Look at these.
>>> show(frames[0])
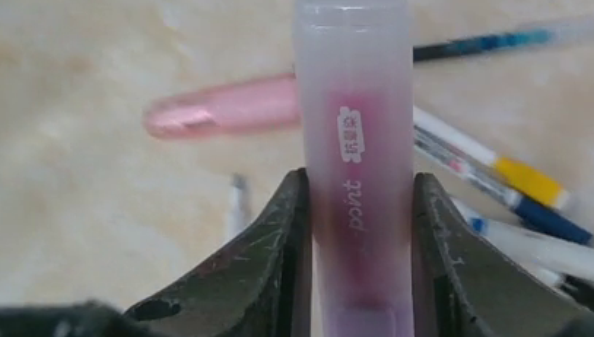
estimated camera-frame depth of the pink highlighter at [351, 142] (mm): 127
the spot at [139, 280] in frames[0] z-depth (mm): 346
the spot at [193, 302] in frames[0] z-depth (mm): 80
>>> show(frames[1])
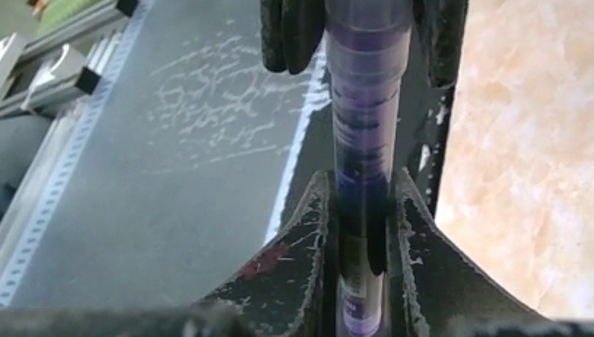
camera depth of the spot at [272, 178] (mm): 464
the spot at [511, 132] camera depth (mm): 340
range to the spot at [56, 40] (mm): 937
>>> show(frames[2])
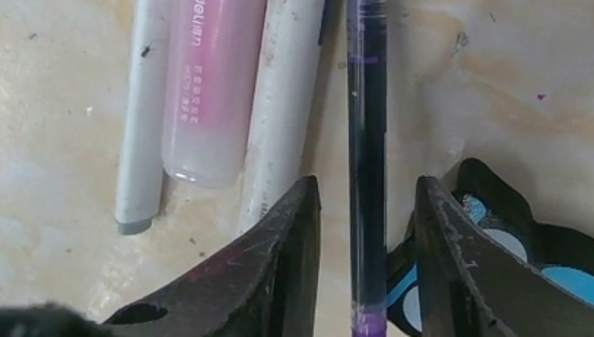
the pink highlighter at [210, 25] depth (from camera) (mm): 160
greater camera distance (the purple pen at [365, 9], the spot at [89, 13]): spot at [89, 13]
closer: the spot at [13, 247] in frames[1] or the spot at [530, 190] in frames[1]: spot at [530, 190] in frames[1]
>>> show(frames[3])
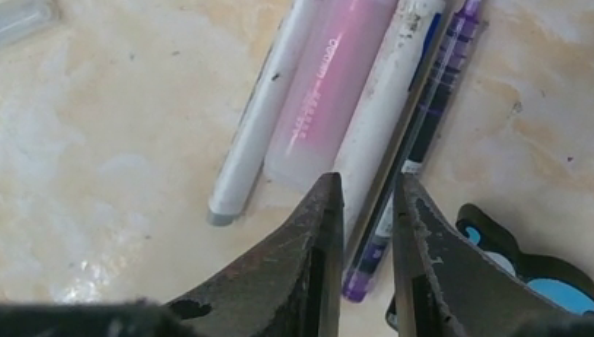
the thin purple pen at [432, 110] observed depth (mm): 205
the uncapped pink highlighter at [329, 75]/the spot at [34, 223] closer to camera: uncapped pink highlighter at [329, 75]
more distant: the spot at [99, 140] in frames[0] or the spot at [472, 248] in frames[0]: spot at [99, 140] in frames[0]
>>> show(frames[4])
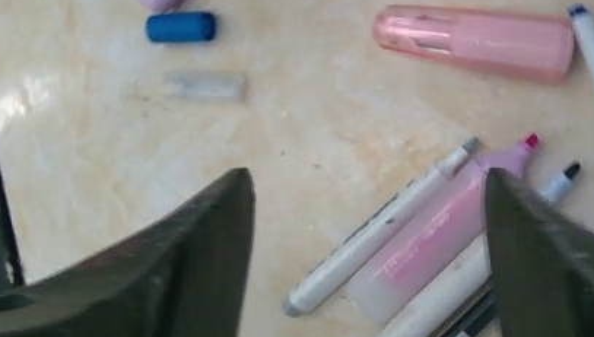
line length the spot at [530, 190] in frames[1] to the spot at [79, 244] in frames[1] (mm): 443
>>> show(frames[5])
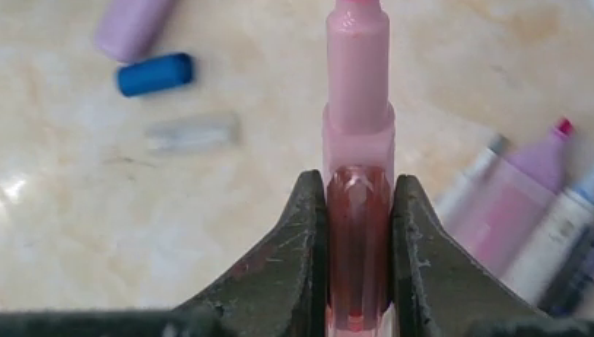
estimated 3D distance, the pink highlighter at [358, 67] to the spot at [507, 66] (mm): 150
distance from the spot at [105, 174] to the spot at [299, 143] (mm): 97
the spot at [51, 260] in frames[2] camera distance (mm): 235
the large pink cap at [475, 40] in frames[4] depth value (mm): 255
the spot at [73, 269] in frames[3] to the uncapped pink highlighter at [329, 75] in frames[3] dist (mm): 144
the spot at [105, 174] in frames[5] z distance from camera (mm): 307
